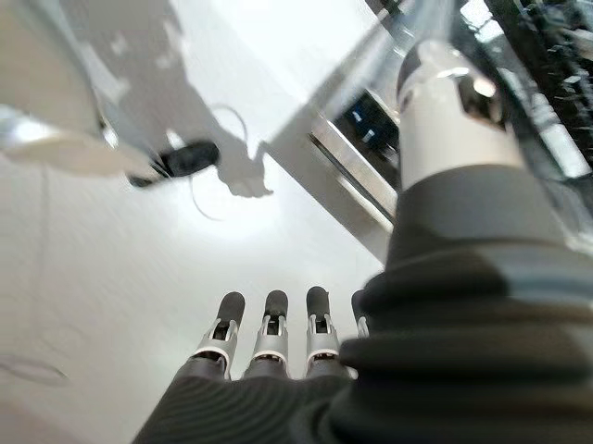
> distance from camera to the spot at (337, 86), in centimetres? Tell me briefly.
The estimated depth of the spot at (337, 86) from the camera is 56.9 centimetres.
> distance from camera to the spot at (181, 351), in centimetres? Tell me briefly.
The estimated depth of the spot at (181, 351) from the camera is 69.9 centimetres.
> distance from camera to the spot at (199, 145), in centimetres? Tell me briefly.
The estimated depth of the spot at (199, 145) from the camera is 55.8 centimetres.
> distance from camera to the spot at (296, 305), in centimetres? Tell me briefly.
The estimated depth of the spot at (296, 305) from the camera is 70.3 centimetres.
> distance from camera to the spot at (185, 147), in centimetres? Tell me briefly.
The estimated depth of the spot at (185, 147) from the camera is 55.5 centimetres.
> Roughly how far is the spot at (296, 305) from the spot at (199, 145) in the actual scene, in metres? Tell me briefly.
Straight-line distance, the spot at (296, 305) to the spot at (199, 145): 0.432 metres.
